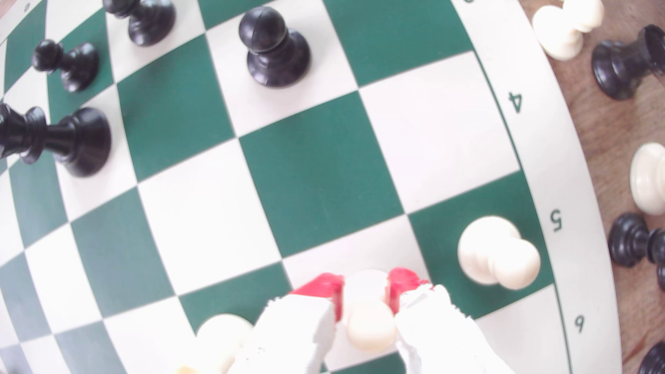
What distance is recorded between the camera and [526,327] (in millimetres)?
114

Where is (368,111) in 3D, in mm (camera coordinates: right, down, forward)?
(5, -23, 116)

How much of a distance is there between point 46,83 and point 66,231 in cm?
6.1

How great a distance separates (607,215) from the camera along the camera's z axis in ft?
0.373

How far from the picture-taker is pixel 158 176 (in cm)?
11.8

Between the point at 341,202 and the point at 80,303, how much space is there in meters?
0.102

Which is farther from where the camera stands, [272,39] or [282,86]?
[282,86]

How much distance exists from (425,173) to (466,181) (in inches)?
0.47

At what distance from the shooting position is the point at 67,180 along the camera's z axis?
12.0 centimetres

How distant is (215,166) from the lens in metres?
0.118

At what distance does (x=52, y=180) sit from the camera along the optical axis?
12.0 centimetres

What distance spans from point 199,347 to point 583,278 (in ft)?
0.376

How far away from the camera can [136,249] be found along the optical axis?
0.119 meters

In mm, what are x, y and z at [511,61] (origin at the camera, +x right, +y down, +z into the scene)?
(48, -40, 114)

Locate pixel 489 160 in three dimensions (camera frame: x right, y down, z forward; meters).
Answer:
(0.039, -0.010, 0.114)

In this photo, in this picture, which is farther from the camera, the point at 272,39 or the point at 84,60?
the point at 84,60

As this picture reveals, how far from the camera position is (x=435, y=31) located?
11.5cm

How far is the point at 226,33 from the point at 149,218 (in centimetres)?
6.1

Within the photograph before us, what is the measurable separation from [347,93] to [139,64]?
70 millimetres

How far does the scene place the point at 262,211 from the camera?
0.384ft
